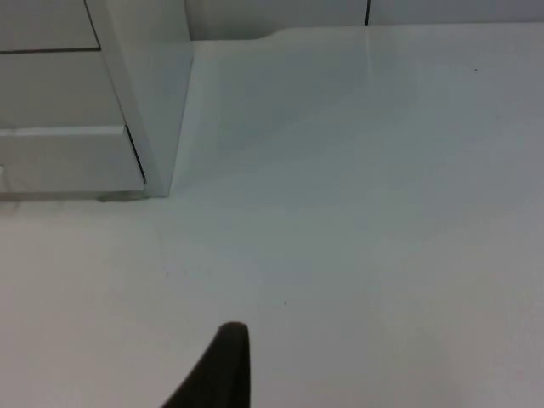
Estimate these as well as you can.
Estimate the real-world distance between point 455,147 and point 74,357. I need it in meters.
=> 0.426m
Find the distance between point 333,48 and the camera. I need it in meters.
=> 0.694m
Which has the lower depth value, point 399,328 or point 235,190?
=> Point 399,328
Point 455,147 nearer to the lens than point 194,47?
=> Yes
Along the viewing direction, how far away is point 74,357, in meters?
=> 0.425m
